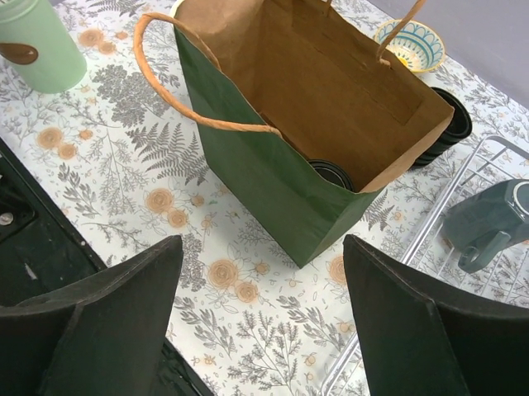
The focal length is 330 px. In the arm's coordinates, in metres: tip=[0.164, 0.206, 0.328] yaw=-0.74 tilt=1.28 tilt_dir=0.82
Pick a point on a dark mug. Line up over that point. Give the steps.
Dark mug: at (488, 223)
Going straight down, the gripper lands at: (256, 308)
Error right in the image ≈ 0.283 m
Error up in the image ≈ 0.092 m
Image right, in the arm's axes = (cos(yaw), sin(yaw)) = (cos(-0.74), sin(-0.74)) = (0.738, -0.674)
Image up, in the arm's axes = (-sin(yaw), cos(yaw)) = (0.674, 0.738)
Move = error right × image right + error up × image up = 0.283 × (0.738, -0.674) + 0.092 × (0.674, 0.738) = (0.271, -0.123) m
Goal = tip + move = (0.164, 0.206) + (0.271, -0.123) = (0.435, 0.083) m
Distance to move = √(0.271² + (-0.123)²) = 0.298 m
Lined up already (within 0.02 m)? 0.298 ≥ 0.02, so no
